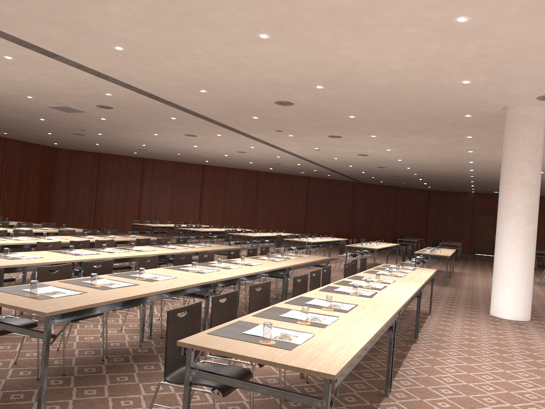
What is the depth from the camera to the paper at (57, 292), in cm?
386.2
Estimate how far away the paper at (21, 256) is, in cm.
589.0
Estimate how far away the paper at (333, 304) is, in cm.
427.7
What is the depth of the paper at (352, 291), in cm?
516.9
